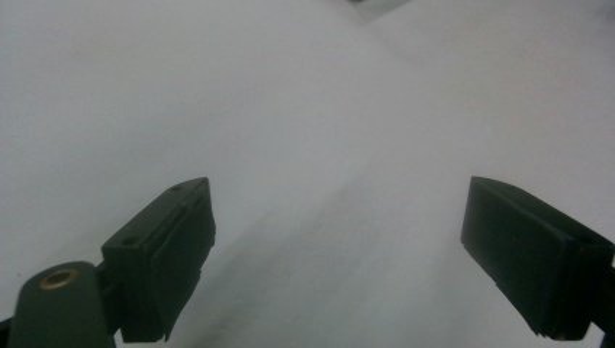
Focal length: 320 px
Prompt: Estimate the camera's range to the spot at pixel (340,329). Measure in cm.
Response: 12.0

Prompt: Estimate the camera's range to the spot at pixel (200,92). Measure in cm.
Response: 16.7

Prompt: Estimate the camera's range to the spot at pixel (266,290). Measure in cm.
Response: 12.3

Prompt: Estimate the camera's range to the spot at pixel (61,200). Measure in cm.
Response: 12.7

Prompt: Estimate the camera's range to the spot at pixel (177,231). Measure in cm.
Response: 7.3

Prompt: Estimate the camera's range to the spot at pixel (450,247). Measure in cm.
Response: 14.5

